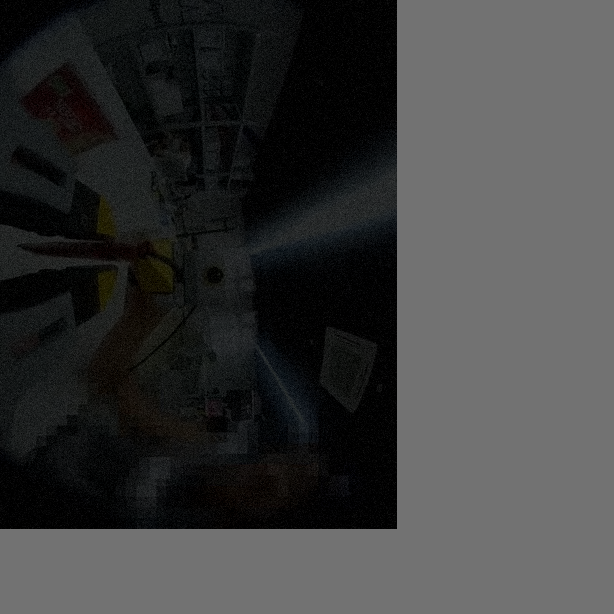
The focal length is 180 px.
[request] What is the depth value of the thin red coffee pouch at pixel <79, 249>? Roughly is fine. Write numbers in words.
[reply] Ten centimetres
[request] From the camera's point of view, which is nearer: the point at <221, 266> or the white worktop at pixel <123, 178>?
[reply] The point at <221, 266>
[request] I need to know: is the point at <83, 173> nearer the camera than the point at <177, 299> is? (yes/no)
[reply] No
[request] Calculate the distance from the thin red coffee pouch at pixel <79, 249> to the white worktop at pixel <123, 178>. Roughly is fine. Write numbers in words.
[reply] Seventy-two centimetres
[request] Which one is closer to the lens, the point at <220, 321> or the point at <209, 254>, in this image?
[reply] The point at <209, 254>
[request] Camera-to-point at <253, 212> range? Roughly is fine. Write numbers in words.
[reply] Four hundred sixty-nine centimetres
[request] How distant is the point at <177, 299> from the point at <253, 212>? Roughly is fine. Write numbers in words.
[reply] Four hundred ninety-six centimetres
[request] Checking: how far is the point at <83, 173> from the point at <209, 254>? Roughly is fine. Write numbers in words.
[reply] Forty-five centimetres
